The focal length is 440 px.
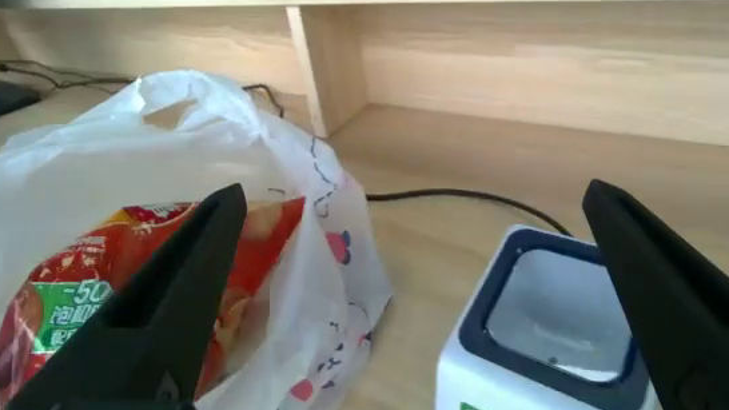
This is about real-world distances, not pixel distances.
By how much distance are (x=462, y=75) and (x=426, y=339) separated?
348 millimetres

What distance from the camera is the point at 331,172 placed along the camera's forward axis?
0.322 meters

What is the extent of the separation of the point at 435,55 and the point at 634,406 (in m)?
0.443

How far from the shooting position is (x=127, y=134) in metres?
0.344

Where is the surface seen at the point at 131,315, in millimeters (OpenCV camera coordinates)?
(-41, 20, 79)

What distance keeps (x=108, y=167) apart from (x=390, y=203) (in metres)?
0.234

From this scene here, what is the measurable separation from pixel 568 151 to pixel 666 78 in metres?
0.110

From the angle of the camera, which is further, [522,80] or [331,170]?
[522,80]

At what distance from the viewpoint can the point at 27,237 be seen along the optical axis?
1.094 feet

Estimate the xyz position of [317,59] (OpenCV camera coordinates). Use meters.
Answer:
(-0.054, -0.167, 0.510)

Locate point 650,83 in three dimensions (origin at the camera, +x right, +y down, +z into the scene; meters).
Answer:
(0.280, -0.119, 0.414)

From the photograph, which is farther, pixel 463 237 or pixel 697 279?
pixel 463 237

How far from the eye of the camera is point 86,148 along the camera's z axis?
0.336m

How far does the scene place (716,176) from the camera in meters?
0.382

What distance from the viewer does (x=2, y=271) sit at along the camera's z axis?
32.1 cm

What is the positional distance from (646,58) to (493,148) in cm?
16.6

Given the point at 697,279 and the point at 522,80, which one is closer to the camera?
the point at 697,279

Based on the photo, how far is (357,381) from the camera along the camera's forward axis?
0.271 meters

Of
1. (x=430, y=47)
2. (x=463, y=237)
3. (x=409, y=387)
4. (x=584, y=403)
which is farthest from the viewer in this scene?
(x=430, y=47)

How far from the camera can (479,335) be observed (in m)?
0.217

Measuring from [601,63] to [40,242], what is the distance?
0.521 meters

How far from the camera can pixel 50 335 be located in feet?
0.612

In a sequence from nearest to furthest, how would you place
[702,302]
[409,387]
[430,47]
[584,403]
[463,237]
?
[702,302] < [584,403] < [409,387] < [463,237] < [430,47]
